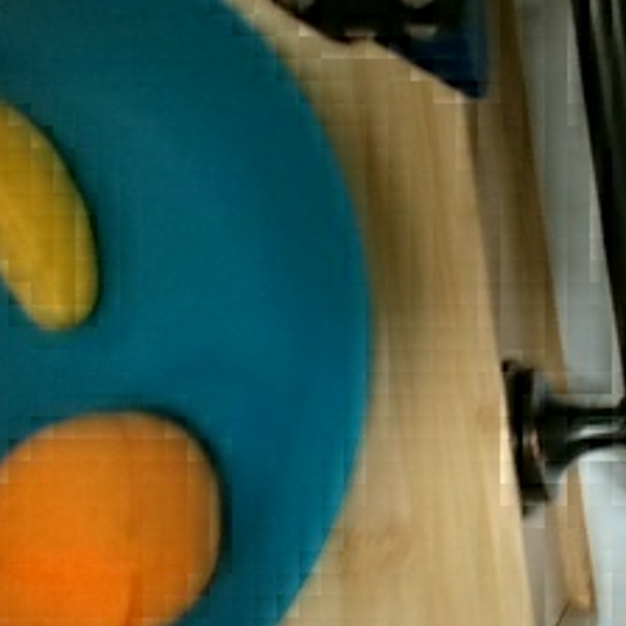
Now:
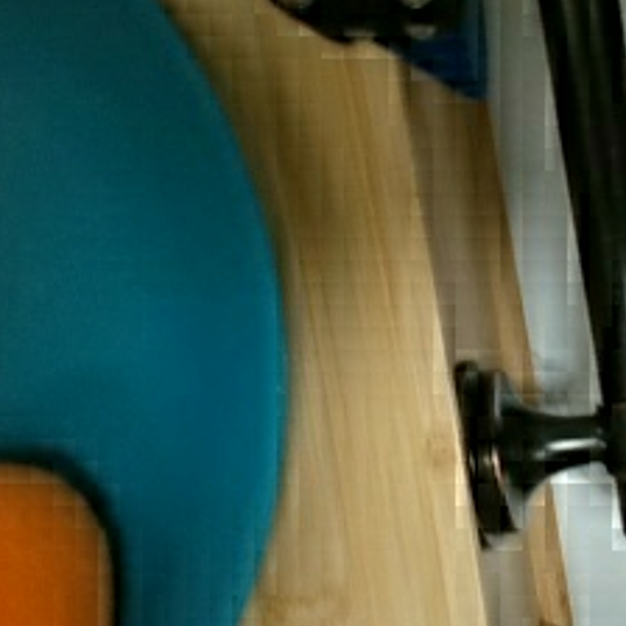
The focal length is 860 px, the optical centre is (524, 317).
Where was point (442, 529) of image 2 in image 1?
[488, 482]
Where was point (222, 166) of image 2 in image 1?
[328, 183]
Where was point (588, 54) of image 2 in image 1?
[620, 105]
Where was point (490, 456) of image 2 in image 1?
[530, 437]
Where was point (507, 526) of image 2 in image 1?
[542, 496]
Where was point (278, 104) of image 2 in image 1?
[370, 139]
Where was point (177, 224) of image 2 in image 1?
[289, 229]
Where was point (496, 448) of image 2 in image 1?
[535, 430]
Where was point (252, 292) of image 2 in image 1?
[347, 280]
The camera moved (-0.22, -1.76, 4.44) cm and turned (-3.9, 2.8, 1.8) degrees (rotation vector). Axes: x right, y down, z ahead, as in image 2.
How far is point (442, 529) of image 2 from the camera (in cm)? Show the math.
Same point in image 1: (488, 482)
Lens distortion: small
With the camera's turn undone = (488, 482) rotated by (3.9, -2.8, -1.8) degrees = (451, 424)
Disparity in y = 424 - 529 = -105 px
Pixels from centre = 424 - 317 = 107 px
Depth = (focal length * move down - pixels from centre * move ahead) / disparity = (860 * (-1.76) - 107 * 4.44) / (-105) = (-1513.6 - 475.08) / (-105) = -1988.68 / (-105) = 18.9 cm
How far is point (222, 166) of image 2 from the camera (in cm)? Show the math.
Same point in image 1: (328, 183)
Lens distortion: small
With the camera's turn undone = (328, 183) rotated by (3.9, -2.8, -1.8) degrees = (275, 127)
Disparity in x = 275 - 222 = 53 px
Pixels from centre = 275 - 524 = -249 px
Depth = (focal length * move right - pixels from centre * move ahead) / disparity = (860 * (-0.22) - (-249) * 4.44) / 53 = (-189.2 - (-1105.56)) / 53 = 916.36 / 53 = 17.3 cm
